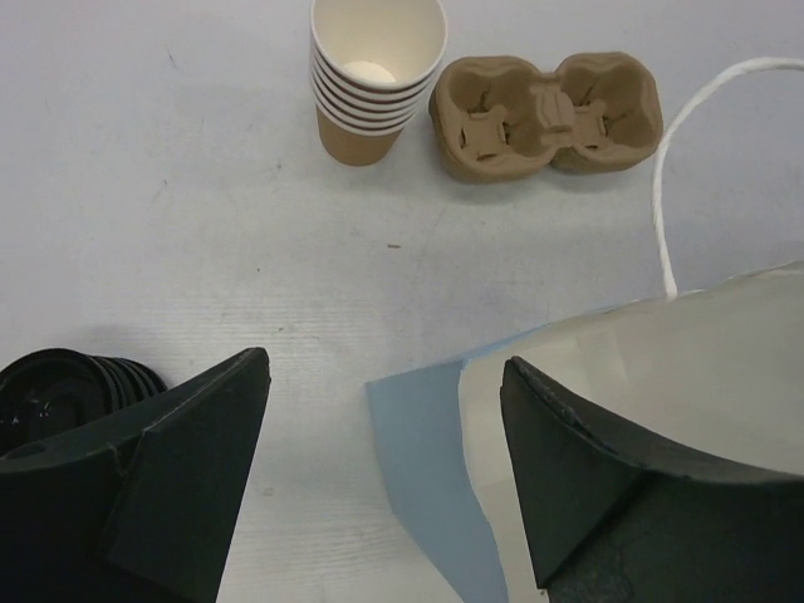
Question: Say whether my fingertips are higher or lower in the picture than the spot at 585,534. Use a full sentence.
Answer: The fingertips are higher in the picture.

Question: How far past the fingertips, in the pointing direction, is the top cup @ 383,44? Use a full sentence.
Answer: Projected onto the approach axis, the distance from the fingertips to the top cup @ 383,44 comes to 25 centimeters.

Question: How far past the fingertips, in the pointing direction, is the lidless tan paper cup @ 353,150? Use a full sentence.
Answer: Projected onto the approach axis, the distance from the fingertips to the lidless tan paper cup @ 353,150 comes to 27 centimeters.

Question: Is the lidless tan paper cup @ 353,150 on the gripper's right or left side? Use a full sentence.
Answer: The lidless tan paper cup @ 353,150 lies to the gripper's left.

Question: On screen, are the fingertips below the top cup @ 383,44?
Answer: Yes.

